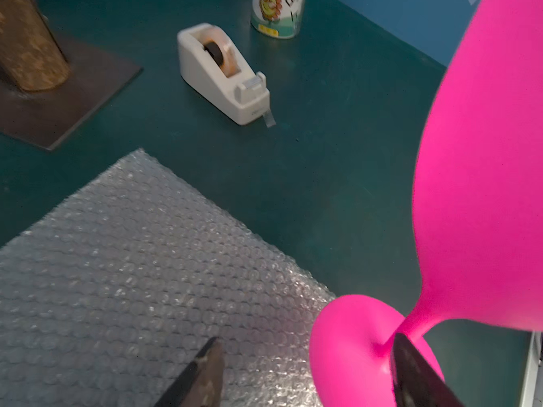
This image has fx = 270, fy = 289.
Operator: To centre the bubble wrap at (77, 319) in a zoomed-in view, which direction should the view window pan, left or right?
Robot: Left.
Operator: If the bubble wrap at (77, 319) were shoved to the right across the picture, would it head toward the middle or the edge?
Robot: The middle.
